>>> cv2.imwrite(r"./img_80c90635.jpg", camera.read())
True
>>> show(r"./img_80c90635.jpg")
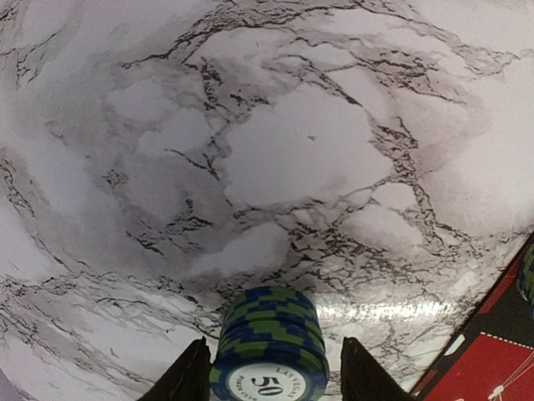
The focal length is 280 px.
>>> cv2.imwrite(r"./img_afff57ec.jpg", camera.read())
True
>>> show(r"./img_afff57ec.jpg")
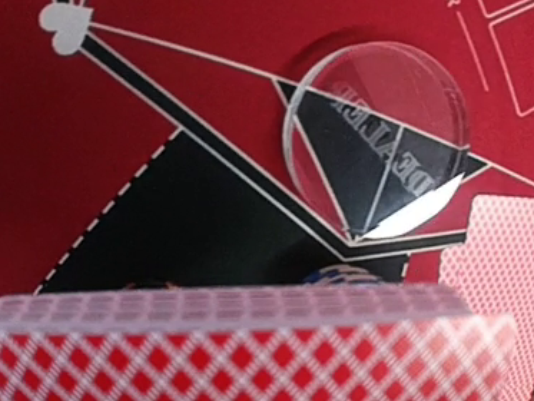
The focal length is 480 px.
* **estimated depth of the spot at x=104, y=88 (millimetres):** 133
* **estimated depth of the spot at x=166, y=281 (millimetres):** 151
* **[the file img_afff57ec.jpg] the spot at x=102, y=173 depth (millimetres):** 139
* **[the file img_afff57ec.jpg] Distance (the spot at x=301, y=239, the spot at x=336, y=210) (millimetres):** 15
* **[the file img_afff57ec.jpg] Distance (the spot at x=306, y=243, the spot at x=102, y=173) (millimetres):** 68
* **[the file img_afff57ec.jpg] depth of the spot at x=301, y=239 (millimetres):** 156
